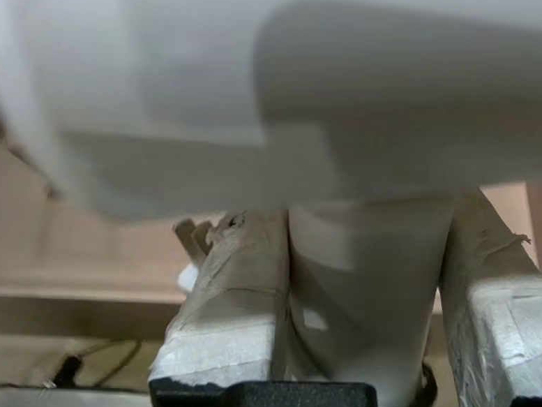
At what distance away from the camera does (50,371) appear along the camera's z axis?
2.132 feet

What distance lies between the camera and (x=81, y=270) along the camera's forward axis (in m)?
0.552

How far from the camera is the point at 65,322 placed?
49.7 centimetres

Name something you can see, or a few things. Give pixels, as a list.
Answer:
- hair dryer [320, 80]

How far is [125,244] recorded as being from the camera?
1.833 ft

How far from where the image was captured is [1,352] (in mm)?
673

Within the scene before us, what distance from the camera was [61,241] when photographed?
1.882ft

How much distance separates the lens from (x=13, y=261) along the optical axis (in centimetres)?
57.0
